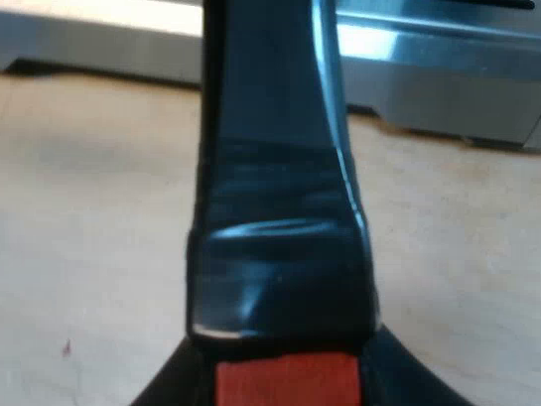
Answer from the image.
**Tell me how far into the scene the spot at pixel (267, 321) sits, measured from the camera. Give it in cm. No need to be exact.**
Roughly 8cm

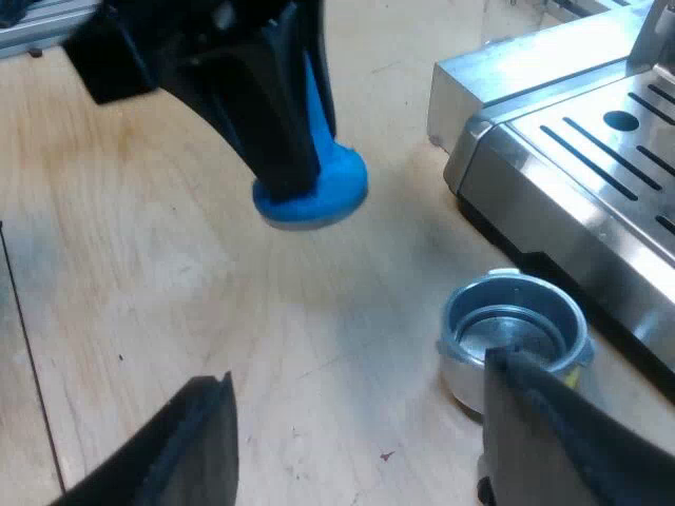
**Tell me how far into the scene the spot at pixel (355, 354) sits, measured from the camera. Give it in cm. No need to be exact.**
Roughly 31cm

